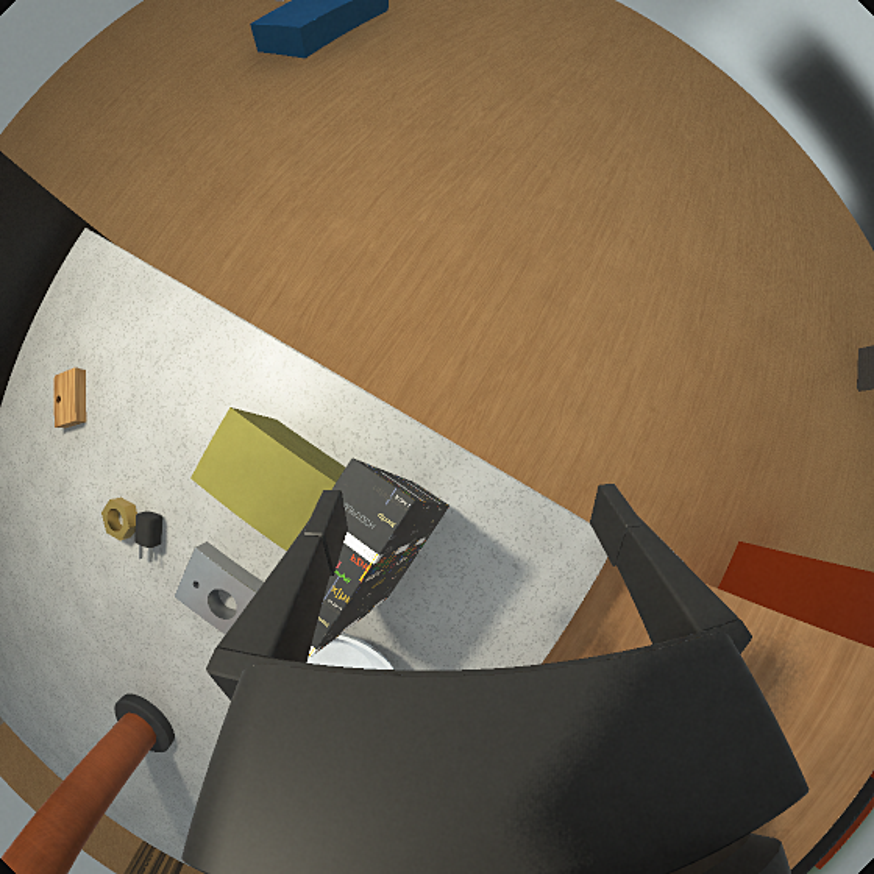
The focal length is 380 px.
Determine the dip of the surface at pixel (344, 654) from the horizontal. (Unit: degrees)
approximately 1 deg
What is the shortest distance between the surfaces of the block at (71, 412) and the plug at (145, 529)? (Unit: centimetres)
approximately 13.8 centimetres
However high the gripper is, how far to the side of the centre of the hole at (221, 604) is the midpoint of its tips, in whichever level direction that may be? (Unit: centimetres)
approximately 23.1 centimetres
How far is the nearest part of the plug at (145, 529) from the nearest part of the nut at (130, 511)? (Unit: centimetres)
approximately 1.0 centimetres
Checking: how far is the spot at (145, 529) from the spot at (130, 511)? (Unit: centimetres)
approximately 3.9 centimetres
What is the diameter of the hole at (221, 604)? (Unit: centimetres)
approximately 3.2 centimetres
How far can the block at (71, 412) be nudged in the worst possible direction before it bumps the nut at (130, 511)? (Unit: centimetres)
approximately 10.2 centimetres
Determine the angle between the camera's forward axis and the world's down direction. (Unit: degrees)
approximately 7 deg
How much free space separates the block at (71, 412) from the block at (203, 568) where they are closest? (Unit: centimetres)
approximately 21.2 centimetres
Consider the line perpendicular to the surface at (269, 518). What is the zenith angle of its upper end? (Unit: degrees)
approximately 0 deg
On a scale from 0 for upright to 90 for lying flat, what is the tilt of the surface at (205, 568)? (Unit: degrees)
approximately 89 deg
